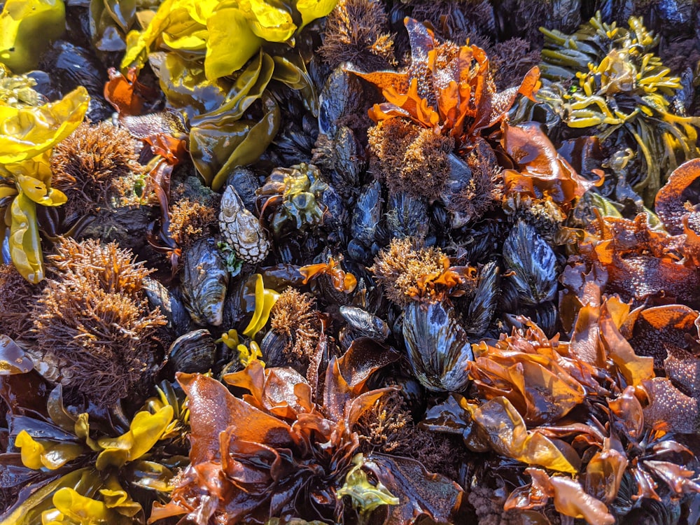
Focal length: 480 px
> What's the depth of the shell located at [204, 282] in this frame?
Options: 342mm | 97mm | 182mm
342mm
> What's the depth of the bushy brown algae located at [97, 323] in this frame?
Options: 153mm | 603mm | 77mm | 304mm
304mm
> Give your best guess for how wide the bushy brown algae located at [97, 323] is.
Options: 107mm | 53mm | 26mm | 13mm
107mm
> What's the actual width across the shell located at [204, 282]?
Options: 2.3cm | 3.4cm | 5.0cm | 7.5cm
3.4cm
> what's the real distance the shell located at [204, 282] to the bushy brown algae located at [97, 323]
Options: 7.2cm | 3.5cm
7.2cm
